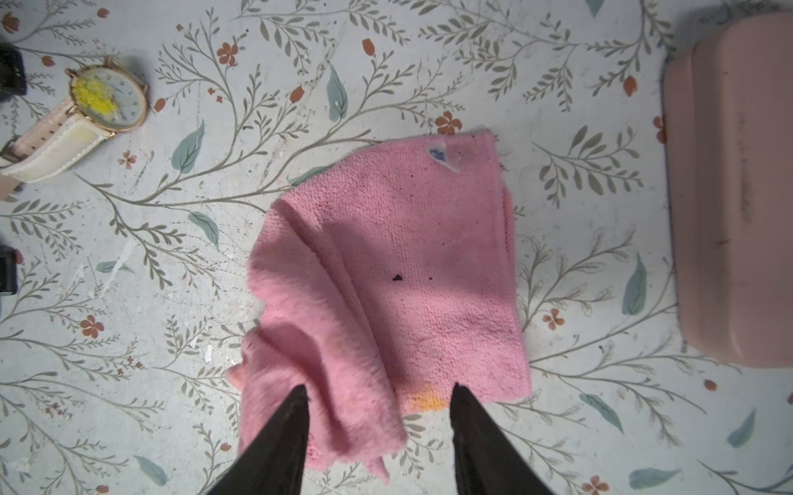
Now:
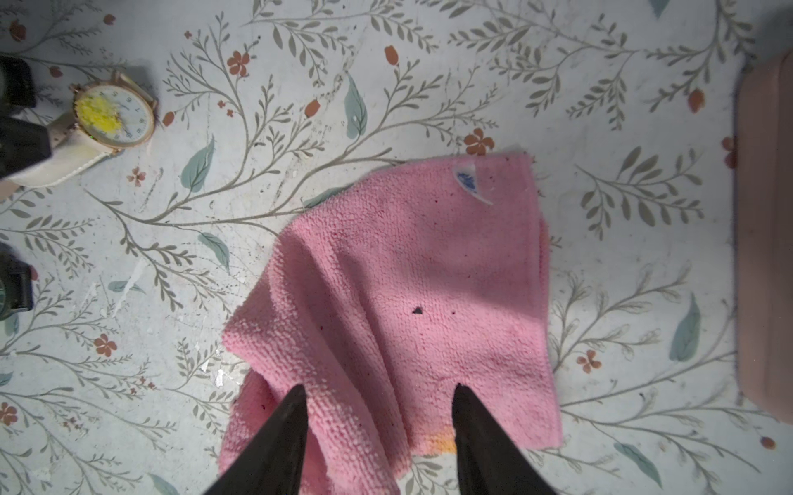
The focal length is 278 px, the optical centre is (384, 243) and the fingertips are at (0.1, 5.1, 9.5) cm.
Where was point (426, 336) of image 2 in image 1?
[406, 302]
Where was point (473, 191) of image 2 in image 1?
[444, 164]
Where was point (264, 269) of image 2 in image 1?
[254, 244]
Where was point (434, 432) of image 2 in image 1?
[416, 390]
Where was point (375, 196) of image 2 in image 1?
[356, 171]
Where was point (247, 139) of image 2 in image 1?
[236, 123]
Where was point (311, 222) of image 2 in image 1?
[298, 197]
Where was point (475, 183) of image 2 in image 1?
[446, 158]
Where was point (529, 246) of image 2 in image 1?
[495, 213]
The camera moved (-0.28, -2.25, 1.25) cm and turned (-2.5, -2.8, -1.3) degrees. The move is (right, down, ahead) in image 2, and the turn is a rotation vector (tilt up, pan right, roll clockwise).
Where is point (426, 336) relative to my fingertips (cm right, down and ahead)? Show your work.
Match in image 1: (406, 302)
Lens distortion: small
Corrected for the turn = (406, 302) rotated by (2.5, 2.8, 1.3) degrees = (418, 290)
Disparity in y = 290 - 336 = -46 px
Pixels from centre = 290 - 243 = 47 px
Depth = (focal length * move down - pixels from centre * move ahead) / disparity = (278 * (-2.25) - 47 * 1.25) / (-46) = (-625.5 - 58.75) / (-46) = -684.25 / (-46) = 14.9 cm
Right of the camera ~ 2.2 cm
Down from the camera ~ 4.7 cm
Offset = (right, down, depth) - fingertips = (2.2, 4.7, 14.9) - (0.1, 5.1, 9.5) = (2.1, -0.4, 5.4) cm
Is that point where the fingertips would close? no
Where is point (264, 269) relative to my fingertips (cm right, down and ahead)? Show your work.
Match in image 1: (254, 244)
Lens distortion: small
Corrected for the turn = (254, 244) rotated by (2.5, 2.8, 1.3) degrees = (270, 229)
Disparity in y = 229 - 269 = -40 px
Pixels from centre = 229 - 243 = -14 px
Depth = (focal length * move down - pixels from centre * move ahead) / disparity = (278 * (-2.25) - (-14) * 1.25) / (-40) = (-625.5 - (-17.5)) / (-40) = -608 / (-40) = 15.2 cm
Right of the camera = (x - centre x) * depth / focal length = (264 - 384) * 15.2 / 278 = -6.6 cm
Down from the camera = (y - centre y) * depth / focal length = (269 - 243) * 15.2 / 278 = 1.4 cm
Offset = (right, down, depth) - fingertips = (-6.6, 1.4, 15.2) - (0.1, 5.1, 9.5) = (-6.7, -3.7, 5.7) cm
Is that point where the fingertips would close? no
